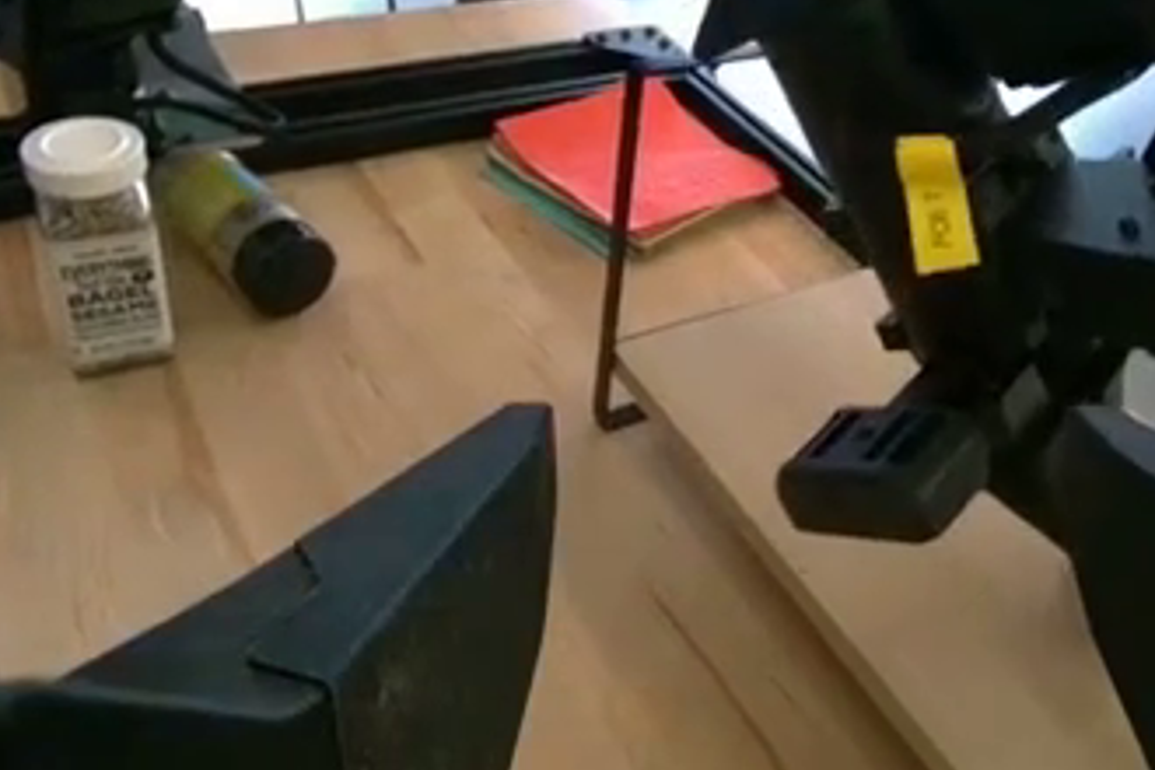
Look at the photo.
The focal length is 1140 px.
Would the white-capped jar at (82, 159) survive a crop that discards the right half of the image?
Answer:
yes
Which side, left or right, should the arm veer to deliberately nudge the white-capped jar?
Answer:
left
